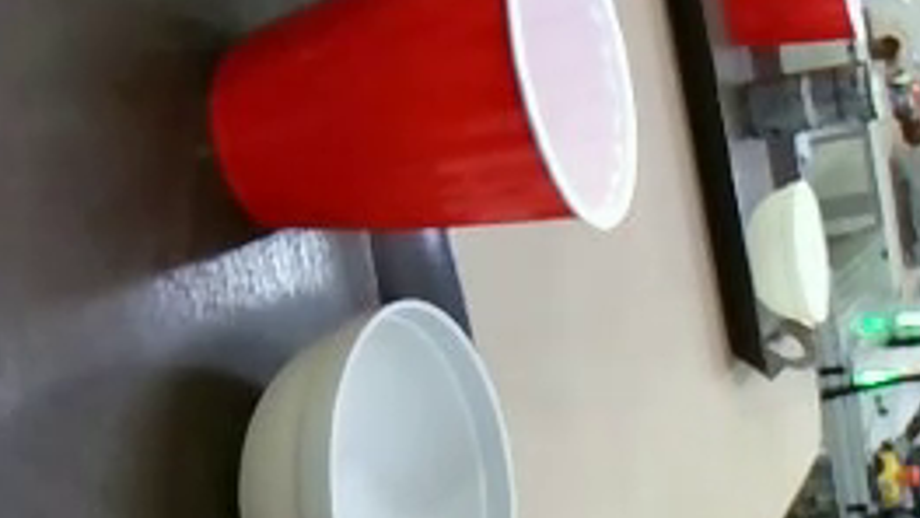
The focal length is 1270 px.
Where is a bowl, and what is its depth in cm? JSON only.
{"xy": [788, 257], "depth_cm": 98.4}
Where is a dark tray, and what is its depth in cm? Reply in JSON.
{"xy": [29, 309], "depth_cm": 28.5}
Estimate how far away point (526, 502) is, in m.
0.57
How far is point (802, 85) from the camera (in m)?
1.10
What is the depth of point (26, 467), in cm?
27.8
